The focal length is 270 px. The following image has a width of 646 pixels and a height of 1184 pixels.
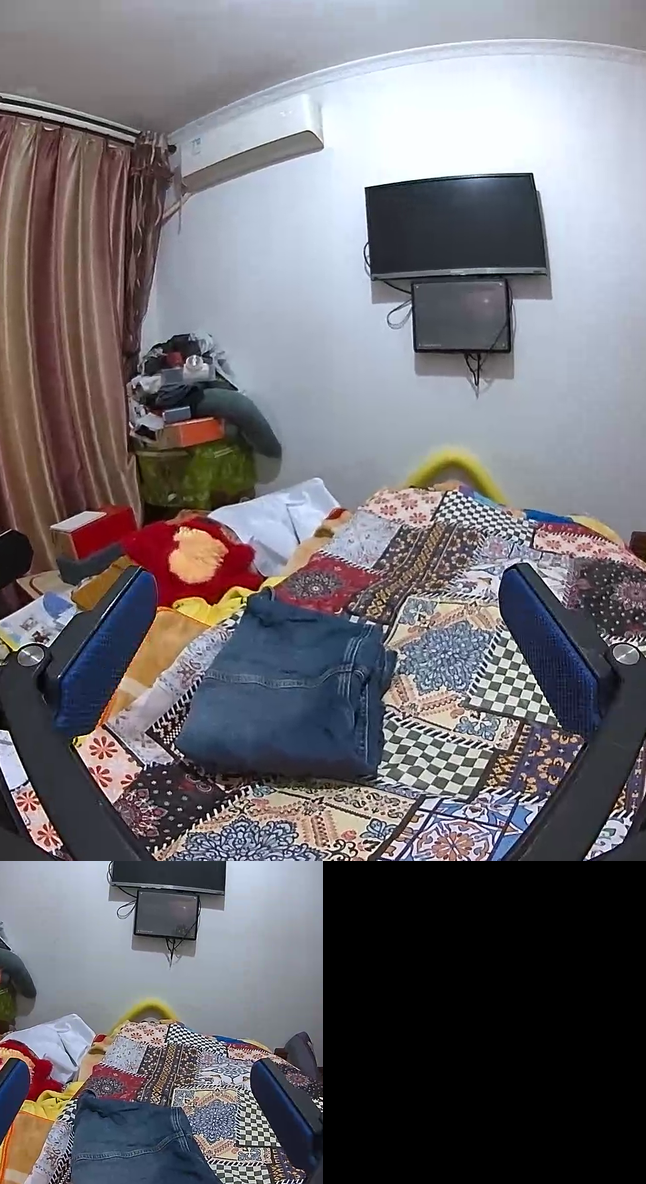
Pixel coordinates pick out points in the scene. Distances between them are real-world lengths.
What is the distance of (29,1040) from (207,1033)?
3.998ft

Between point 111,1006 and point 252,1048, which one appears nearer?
point 252,1048

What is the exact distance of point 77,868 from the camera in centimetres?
151.1

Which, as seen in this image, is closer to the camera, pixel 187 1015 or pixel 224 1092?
pixel 224 1092

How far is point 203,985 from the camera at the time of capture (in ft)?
5.746

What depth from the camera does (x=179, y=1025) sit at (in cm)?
109.0

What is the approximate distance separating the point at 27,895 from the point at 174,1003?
1302 mm

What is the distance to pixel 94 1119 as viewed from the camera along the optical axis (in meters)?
0.487

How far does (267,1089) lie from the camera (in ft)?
0.362

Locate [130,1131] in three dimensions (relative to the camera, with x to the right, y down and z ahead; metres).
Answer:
(-0.055, 0.207, 0.471)

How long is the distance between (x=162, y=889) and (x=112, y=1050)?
111.3cm

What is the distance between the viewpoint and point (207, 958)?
1696mm

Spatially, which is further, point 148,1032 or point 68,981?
point 68,981

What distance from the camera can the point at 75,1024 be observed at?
1.162 metres

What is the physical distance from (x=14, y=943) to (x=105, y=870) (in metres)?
0.842

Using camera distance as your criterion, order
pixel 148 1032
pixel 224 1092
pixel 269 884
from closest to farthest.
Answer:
pixel 224 1092 → pixel 148 1032 → pixel 269 884

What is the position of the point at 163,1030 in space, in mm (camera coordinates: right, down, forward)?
(6, 29, 1033)

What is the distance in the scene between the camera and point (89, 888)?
155.8 centimetres

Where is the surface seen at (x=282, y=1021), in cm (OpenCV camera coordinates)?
(88.8, 1.8, 182.1)

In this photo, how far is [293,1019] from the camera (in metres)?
1.815

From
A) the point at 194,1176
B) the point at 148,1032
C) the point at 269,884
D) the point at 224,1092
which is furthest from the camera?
the point at 269,884

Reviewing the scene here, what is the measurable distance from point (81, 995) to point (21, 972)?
44.3cm

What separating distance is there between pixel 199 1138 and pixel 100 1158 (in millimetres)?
215
